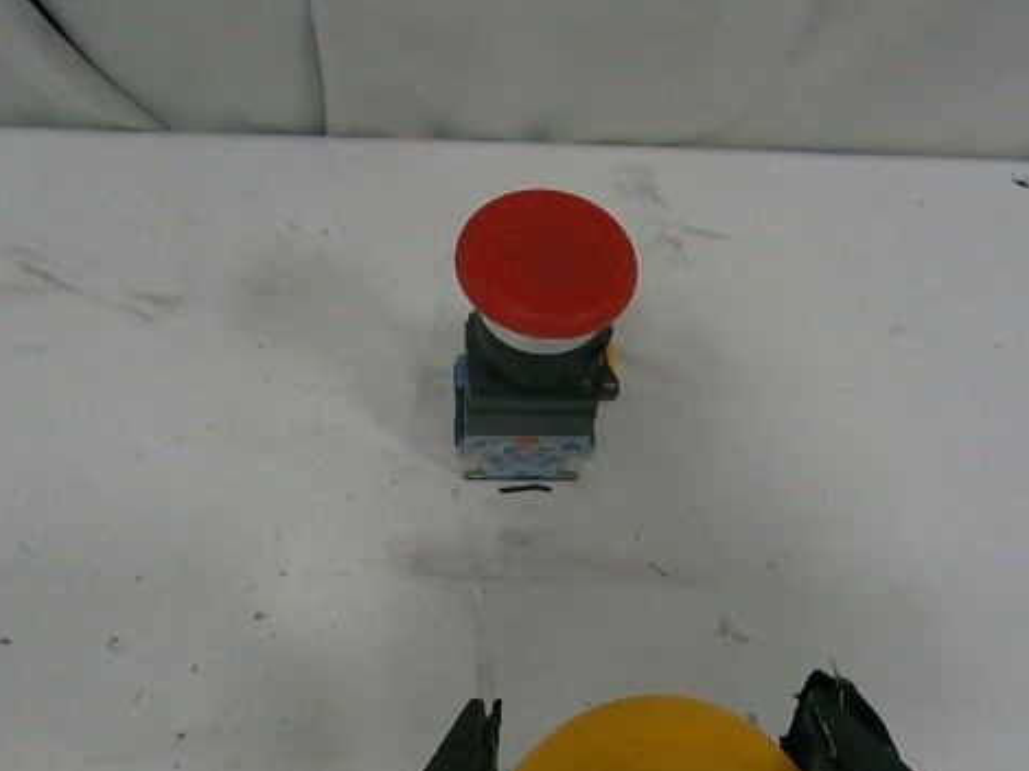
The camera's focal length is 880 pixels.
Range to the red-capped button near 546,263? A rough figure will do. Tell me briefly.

The depth of the red-capped button near 546,263 is 7 inches.

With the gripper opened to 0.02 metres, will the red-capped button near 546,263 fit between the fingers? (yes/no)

no

